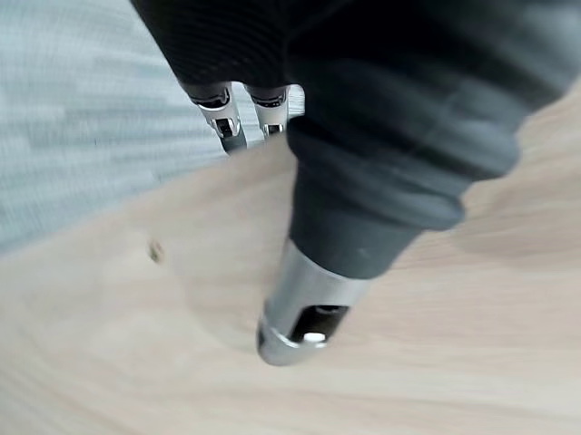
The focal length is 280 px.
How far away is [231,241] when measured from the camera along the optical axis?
0.12m

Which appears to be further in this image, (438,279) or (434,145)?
(438,279)

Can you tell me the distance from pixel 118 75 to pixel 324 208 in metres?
0.96

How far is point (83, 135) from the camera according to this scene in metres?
0.68

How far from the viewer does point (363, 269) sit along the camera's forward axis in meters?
0.07

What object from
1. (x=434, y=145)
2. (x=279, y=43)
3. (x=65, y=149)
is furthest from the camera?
(x=65, y=149)

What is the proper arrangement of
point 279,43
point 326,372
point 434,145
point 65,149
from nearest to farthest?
point 434,145
point 279,43
point 326,372
point 65,149

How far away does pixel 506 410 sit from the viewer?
101 millimetres

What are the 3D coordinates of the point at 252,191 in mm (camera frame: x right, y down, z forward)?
(-19, -18, 123)

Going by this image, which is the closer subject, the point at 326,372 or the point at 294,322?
the point at 294,322

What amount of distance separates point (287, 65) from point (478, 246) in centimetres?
8.4

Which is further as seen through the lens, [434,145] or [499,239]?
[499,239]

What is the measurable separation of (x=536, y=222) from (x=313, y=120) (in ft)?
0.28

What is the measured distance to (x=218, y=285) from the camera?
139mm

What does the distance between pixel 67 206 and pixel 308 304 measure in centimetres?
75.6

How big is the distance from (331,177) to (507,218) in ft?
0.23

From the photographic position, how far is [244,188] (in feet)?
0.41

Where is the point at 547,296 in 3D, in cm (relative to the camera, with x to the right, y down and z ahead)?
(8.4, 2.1, 9.5)

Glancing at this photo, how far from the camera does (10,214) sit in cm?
55.1

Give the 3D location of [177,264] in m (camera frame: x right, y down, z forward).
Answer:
(-0.063, 0.016, 0.149)

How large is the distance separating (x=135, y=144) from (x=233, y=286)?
82.1 cm

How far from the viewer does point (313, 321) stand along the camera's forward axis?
89mm

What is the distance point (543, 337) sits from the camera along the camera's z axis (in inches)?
3.81
